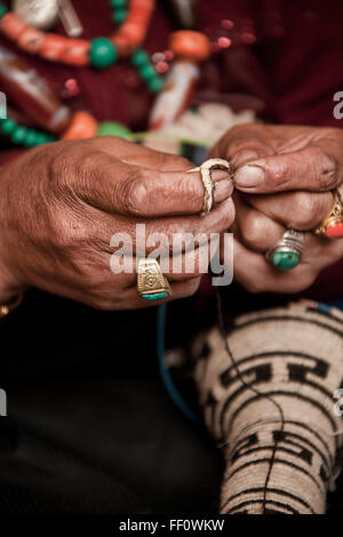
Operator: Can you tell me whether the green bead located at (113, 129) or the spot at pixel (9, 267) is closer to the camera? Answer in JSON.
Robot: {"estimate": "spot at pixel (9, 267)"}
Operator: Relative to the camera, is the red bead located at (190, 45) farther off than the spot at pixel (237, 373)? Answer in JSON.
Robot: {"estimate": true}
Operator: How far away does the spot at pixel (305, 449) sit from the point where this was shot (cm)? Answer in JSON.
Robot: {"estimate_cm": 35.4}
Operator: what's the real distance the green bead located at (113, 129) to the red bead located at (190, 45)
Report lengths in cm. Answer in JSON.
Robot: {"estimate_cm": 7.0}
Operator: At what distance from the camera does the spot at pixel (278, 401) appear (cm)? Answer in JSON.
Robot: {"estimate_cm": 36.6}
